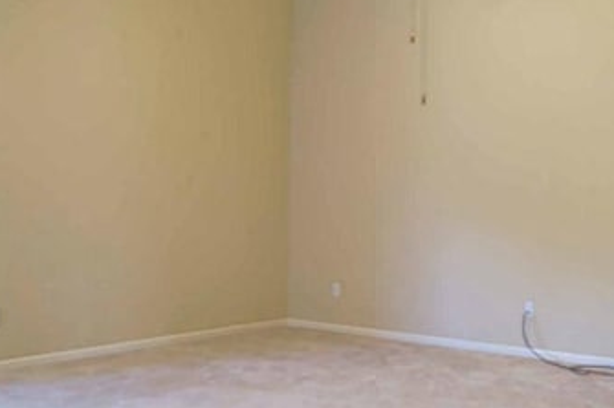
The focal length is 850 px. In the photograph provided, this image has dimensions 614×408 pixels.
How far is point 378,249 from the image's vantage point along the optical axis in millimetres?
6440

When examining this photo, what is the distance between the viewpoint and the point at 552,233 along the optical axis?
219 inches

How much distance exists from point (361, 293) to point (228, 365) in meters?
1.52

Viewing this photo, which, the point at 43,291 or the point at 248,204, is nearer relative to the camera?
the point at 43,291

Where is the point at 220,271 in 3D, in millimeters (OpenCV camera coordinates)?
(-638, 506, 6438)

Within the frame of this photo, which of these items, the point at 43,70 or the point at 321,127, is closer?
the point at 43,70

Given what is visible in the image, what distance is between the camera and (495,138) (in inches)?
230

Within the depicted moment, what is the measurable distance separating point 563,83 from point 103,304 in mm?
3372

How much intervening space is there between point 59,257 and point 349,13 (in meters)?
2.85

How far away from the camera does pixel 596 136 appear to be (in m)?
5.38

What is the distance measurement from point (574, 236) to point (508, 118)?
3.09 feet

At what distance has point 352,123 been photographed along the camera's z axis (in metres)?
6.60

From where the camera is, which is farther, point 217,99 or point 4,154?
point 217,99

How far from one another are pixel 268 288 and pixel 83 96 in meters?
2.17

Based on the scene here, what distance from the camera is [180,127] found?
20.2 feet

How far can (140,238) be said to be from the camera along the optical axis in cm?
591

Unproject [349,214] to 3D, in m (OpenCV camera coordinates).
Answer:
(0.33, 0.09, 6.62)

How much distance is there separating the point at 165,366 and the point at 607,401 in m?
2.60

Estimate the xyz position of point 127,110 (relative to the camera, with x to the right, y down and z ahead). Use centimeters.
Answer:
(-120, -63, 582)

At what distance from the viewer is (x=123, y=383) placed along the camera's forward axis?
483 centimetres

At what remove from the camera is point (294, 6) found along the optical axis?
22.8ft
